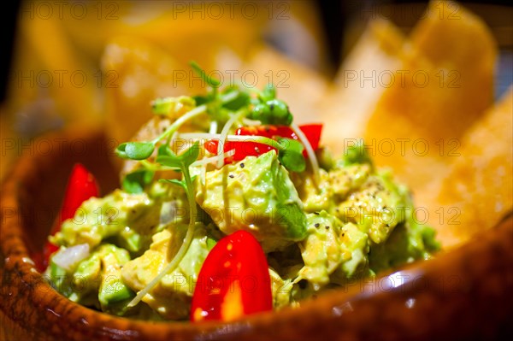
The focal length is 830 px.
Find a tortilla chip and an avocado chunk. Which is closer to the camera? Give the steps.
Tortilla chip: at (475, 179), depth ≈ 26.4 cm
Avocado chunk: at (112, 221), depth ≈ 22.7 cm
Comparison: 22.7 < 26.4
Closer: avocado chunk
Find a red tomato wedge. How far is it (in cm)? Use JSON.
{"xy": [267, 133], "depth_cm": 23.4}
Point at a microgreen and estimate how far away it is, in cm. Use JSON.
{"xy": [188, 189], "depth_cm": 21.3}
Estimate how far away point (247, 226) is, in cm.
20.5
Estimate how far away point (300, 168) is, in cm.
22.4
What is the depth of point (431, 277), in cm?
17.1
